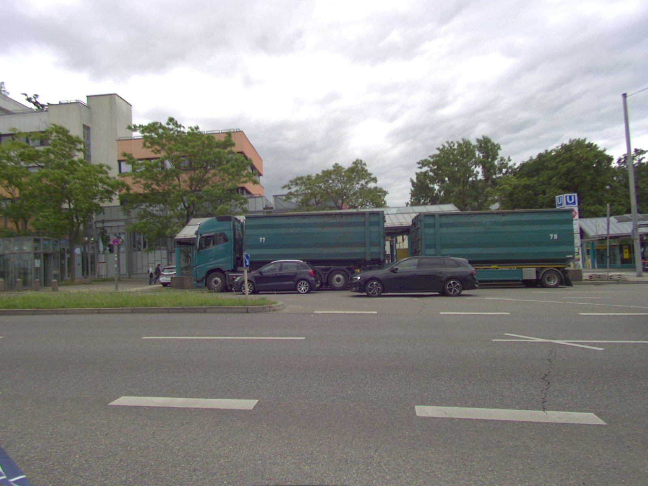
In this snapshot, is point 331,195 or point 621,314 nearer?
point 621,314

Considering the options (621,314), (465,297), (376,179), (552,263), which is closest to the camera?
(621,314)

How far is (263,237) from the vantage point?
20480mm

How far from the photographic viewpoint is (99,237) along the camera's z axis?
35737mm

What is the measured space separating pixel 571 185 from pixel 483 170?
16032mm

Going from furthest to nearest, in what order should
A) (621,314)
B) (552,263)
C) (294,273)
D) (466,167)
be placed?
(466,167) > (552,263) > (294,273) > (621,314)

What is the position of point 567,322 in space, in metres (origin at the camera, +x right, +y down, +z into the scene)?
(4.60, 1.47, 7.89)

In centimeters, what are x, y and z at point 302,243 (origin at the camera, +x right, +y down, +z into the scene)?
(-109, 0, 2020)

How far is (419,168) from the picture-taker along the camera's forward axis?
236 ft

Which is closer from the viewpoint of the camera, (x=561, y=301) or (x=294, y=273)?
(x=561, y=301)

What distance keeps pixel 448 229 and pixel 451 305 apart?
9289 millimetres

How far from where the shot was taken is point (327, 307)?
10.7m

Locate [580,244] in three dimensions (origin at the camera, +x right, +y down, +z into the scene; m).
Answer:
(11.95, 0.04, 19.42)

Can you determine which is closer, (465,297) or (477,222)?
(465,297)

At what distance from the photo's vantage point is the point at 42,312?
10.8m

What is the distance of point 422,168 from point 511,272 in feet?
180

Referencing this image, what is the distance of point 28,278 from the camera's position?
26895 millimetres

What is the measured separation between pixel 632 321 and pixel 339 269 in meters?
13.7

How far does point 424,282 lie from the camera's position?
14.2m

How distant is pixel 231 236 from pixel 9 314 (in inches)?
485

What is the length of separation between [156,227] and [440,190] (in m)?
44.3

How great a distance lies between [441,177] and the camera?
70.8 m

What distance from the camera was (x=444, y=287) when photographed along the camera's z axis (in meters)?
14.1
